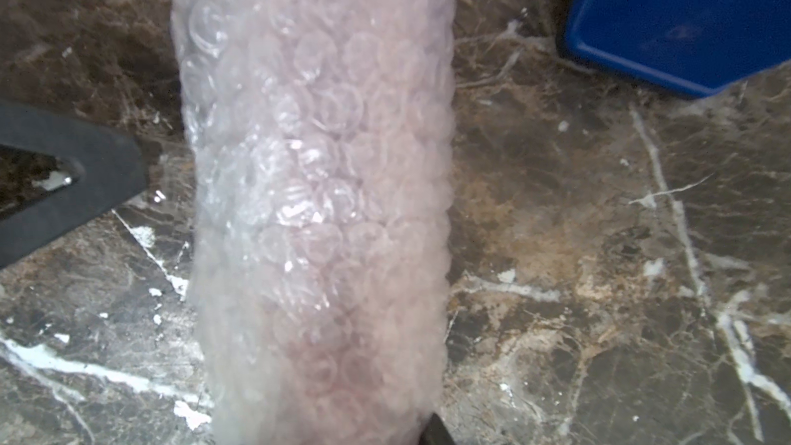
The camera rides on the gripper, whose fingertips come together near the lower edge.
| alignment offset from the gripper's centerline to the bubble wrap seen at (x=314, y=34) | left 0.7 centimeters and up 9.2 centimeters |
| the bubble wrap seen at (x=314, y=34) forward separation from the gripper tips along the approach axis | 1.3 centimeters |
